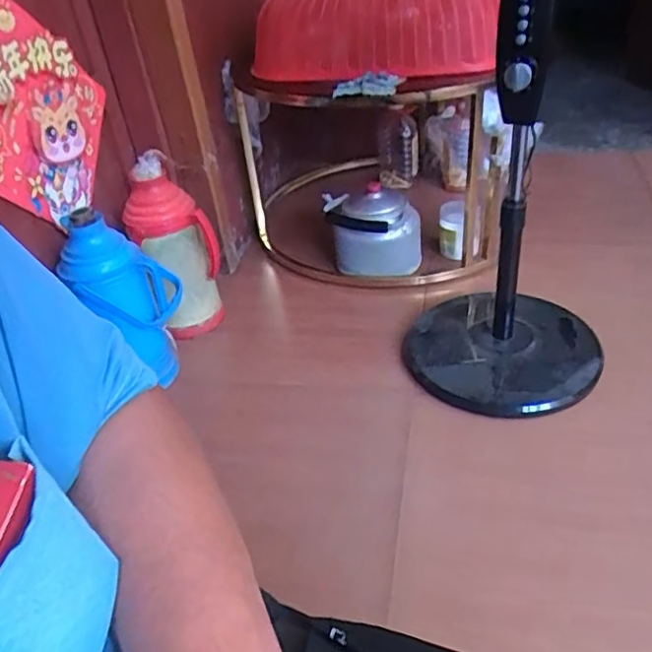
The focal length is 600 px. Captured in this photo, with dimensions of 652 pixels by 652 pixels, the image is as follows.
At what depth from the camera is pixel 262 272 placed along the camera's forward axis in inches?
59.53

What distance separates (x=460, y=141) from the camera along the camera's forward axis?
5.454 feet

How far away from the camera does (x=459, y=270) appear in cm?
142.3

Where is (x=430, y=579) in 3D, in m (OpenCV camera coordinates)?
(0.156, 0.376, 0.893)

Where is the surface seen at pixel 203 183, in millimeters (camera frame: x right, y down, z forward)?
(-272, -316, 1335)

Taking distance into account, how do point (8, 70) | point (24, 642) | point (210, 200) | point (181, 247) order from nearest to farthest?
point (24, 642) < point (8, 70) < point (181, 247) < point (210, 200)

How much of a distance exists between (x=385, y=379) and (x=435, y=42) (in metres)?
0.632

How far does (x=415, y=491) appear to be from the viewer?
0.972m

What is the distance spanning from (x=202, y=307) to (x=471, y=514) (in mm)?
699

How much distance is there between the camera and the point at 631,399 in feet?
3.534

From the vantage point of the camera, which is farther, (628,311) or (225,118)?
(225,118)

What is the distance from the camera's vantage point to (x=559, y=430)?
3.340 feet

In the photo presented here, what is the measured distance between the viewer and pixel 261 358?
4.131ft

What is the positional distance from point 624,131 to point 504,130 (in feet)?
3.875

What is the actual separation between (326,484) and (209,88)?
931 mm

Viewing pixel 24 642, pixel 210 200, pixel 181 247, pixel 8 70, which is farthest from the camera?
pixel 210 200

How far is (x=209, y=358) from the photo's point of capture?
1.250 metres

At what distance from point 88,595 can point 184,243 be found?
3.282ft

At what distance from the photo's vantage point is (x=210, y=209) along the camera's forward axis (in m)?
1.352

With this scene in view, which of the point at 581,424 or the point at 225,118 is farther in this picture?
the point at 225,118

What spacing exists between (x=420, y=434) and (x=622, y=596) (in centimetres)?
37.8

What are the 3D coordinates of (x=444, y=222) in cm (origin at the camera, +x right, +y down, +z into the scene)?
(28.5, -25.0, 144.5)
